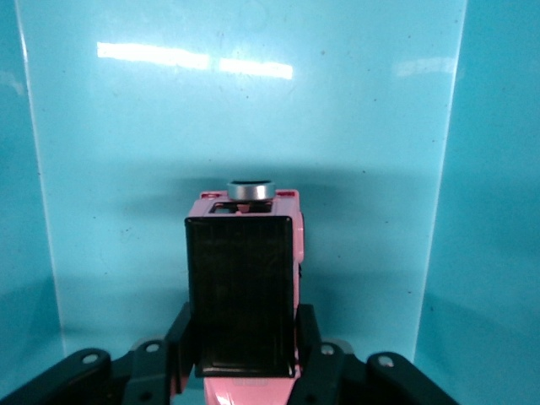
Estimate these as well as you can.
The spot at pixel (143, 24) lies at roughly 15.7cm from the camera.
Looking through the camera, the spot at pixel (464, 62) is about 16.9cm away.
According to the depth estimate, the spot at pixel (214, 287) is 12.6cm from the camera.
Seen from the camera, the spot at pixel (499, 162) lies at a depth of 14.7cm.
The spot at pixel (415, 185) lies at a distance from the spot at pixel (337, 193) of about 4.6cm.
